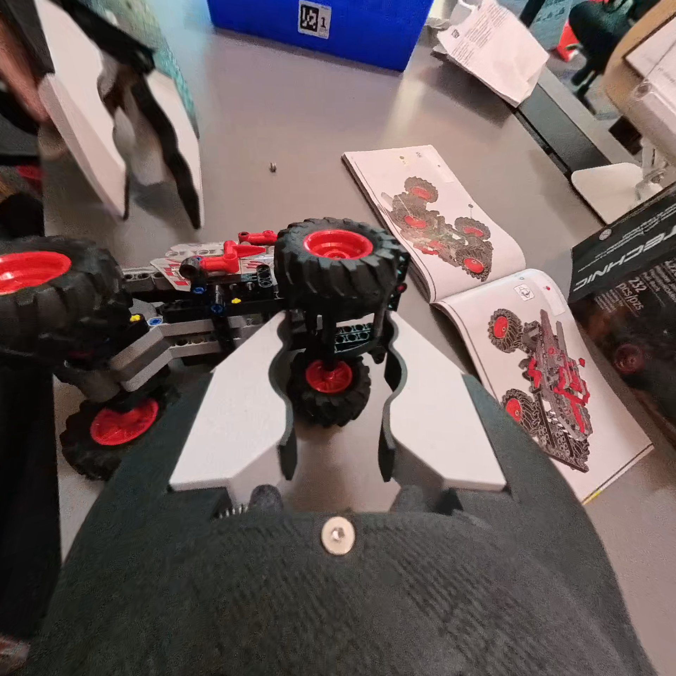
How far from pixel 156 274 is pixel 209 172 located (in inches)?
6.81

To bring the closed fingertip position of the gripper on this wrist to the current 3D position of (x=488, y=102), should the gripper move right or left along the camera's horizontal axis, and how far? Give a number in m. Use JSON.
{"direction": "right", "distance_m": 0.227}

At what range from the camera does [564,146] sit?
0.420 m

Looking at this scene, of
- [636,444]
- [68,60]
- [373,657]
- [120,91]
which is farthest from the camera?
[636,444]

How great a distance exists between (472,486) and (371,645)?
35mm

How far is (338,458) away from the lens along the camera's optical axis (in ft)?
0.636

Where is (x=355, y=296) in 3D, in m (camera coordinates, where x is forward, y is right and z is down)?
(0.109, 0.007, -0.016)

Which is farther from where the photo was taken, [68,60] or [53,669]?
[68,60]

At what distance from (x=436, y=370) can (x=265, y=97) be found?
0.394 m

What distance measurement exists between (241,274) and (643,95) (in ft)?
1.390

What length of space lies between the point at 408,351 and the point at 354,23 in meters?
0.483

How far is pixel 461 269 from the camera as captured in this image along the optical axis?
0.269m

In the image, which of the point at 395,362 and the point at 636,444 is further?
the point at 636,444

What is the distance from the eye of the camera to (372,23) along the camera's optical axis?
362 mm

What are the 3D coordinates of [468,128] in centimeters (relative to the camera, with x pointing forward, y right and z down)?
(39.0, 18.0, -28.8)

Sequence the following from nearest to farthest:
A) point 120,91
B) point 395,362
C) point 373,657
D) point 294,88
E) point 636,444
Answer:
point 373,657, point 395,362, point 120,91, point 636,444, point 294,88

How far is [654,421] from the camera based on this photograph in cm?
25.6

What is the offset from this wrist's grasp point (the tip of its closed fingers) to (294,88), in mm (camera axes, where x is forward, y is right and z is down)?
(196, -53, -292)

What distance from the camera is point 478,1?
492 mm

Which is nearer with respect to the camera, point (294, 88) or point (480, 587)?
point (480, 587)

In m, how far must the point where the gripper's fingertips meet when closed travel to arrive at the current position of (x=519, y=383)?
0.187

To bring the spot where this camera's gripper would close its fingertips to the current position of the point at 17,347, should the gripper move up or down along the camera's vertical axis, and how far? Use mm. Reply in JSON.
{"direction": "down", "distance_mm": 17}

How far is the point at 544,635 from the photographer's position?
4.0 cm

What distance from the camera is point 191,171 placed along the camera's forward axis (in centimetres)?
19.8

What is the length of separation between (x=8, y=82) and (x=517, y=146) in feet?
1.676

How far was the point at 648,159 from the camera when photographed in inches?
13.96

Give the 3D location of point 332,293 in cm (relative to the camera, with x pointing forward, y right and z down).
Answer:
(10.8, -0.2, -1.7)
